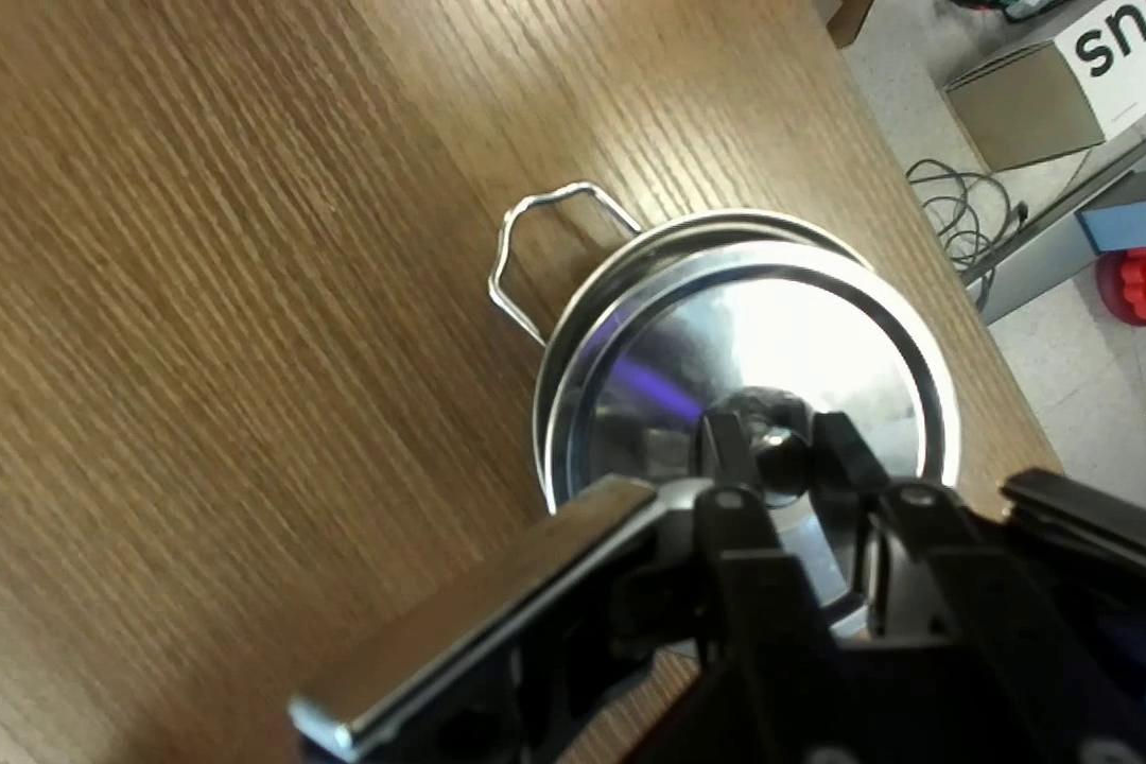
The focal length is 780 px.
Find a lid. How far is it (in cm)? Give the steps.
Position in the image: (766, 325)
Opposite edges: (560, 381), (942, 356)
Size in pixels = sqrt((942 - 560)^2 + (381 - 356)^2) = 383 px
True size: about 9.0 cm
Distance = focal length * true size / size in pixels = 780 * 9.0 / 383 = 18.3 cm
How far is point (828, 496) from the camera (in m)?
0.159
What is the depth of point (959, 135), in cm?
107.1
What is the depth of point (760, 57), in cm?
22.2
